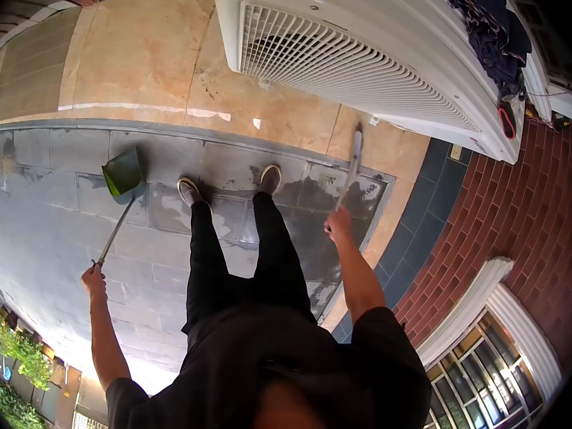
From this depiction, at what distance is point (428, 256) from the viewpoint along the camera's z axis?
1210mm

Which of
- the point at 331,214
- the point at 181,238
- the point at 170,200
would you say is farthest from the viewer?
the point at 181,238

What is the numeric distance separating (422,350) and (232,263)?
1.37 metres

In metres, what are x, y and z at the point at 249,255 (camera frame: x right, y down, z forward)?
(-0.241, 0.272, 1.418)

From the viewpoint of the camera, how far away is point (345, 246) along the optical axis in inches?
21.85

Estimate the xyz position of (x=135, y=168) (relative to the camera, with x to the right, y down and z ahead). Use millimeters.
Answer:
(-754, -231, 894)

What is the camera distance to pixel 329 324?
1.86 m

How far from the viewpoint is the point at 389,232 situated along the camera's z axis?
1.51 m

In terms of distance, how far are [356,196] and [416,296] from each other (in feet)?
2.68

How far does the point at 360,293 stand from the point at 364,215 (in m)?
1.09

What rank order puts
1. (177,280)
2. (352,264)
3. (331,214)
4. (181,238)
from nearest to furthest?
(352,264)
(331,214)
(181,238)
(177,280)

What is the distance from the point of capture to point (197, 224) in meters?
1.02

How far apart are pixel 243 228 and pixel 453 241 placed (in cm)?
132.3

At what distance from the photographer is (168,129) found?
0.96 meters

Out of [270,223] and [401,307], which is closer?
[270,223]

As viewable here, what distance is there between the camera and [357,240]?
1.55 metres

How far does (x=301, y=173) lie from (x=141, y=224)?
1.02 m

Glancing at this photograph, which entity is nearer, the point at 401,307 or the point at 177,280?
the point at 401,307

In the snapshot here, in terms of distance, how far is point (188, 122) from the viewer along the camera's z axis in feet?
3.15

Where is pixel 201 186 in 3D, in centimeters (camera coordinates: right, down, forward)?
(-46.9, -15.4, 115.2)

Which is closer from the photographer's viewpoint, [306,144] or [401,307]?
[306,144]

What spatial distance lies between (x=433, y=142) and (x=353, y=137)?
72.7cm

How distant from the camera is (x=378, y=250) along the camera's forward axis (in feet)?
5.18
